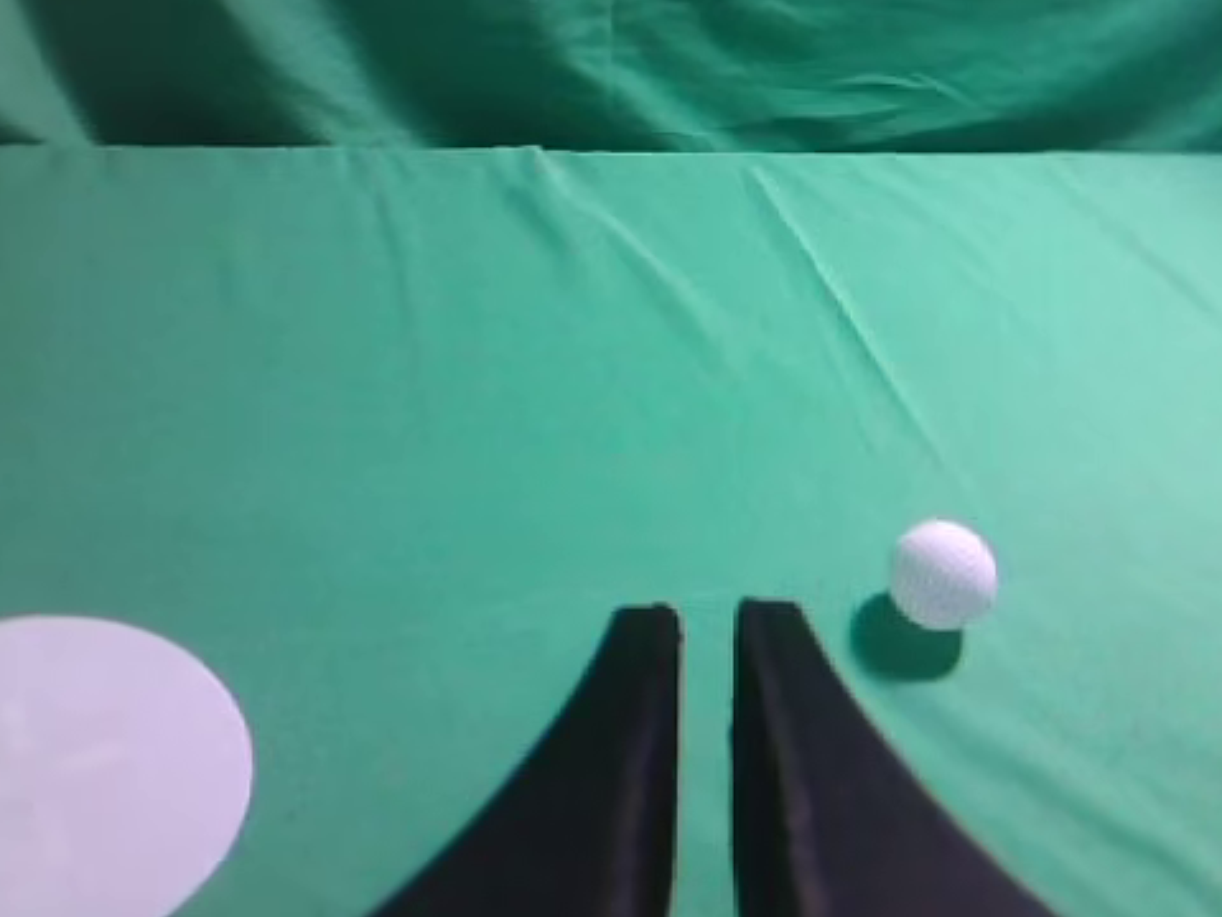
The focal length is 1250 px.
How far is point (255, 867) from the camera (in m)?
0.357
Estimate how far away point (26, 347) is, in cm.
52.1
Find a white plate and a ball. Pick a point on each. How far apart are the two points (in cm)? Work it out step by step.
White plate: at (36, 798), depth ≈ 35.5 cm
Ball: at (943, 574), depth ≈ 45.2 cm
Gap across the image ≈ 27.8 cm
Depth gap = 45.2 − 35.5 = 9.7 cm
Straight-line distance = √(gap across the image² + depth gap²) = √(27.8² + 9.7²) = 29.4 cm
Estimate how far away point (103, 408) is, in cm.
49.9
